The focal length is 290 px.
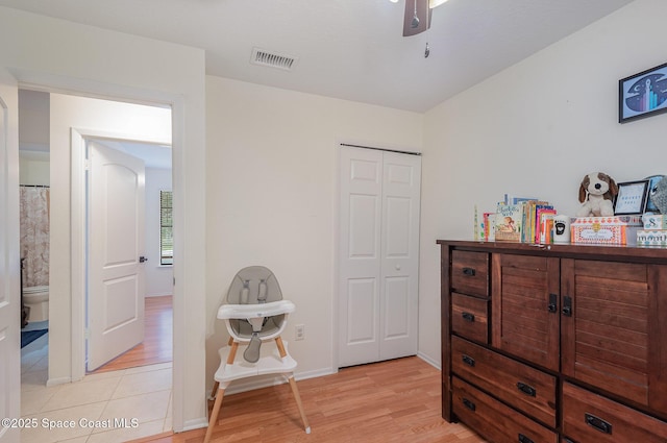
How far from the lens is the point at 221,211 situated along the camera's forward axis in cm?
237

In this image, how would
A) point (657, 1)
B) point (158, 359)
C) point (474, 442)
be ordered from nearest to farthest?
point (657, 1)
point (474, 442)
point (158, 359)

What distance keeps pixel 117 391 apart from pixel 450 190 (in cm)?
331

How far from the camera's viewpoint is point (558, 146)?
189cm

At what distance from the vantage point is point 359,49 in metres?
1.98

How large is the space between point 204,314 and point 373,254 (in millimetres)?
1589

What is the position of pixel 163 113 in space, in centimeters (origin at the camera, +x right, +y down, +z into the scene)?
(-159, -101, 274)

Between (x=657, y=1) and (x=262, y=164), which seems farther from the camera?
(x=262, y=164)

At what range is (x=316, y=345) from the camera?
105 inches

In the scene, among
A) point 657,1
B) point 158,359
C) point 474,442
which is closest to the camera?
point 657,1

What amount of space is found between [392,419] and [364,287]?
1.11 metres

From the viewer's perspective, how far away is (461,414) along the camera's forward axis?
1949 millimetres

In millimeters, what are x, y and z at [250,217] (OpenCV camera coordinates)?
(-696, -35, 2461)

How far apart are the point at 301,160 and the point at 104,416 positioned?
239 cm

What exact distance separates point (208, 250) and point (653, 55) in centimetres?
294

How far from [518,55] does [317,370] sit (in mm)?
2959

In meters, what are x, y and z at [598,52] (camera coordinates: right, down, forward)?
(1.52, -0.97, 1.68)

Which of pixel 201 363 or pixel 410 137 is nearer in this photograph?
pixel 201 363

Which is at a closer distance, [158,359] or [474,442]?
[474,442]

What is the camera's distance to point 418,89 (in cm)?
254

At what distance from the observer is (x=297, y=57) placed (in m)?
2.09

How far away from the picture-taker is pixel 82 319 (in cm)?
250

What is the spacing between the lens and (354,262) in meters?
2.82
